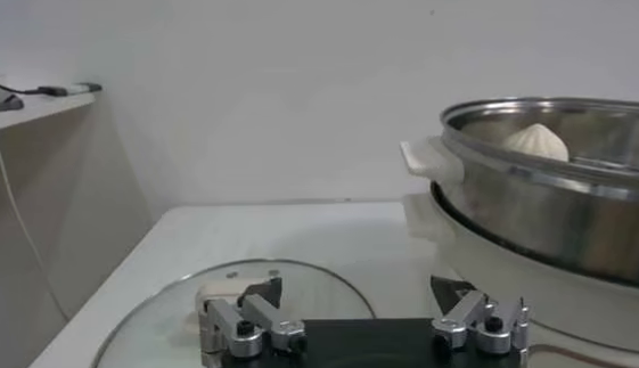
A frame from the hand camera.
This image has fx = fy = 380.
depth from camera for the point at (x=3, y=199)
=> Approximately 73.1 cm.
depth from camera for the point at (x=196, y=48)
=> Approximately 62.1 cm.
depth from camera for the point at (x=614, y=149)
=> Approximately 42.3 cm.
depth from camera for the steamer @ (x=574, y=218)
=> Approximately 23.1 cm.
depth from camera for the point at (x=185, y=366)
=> Approximately 36.3 cm.
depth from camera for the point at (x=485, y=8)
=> Approximately 58.3 cm.
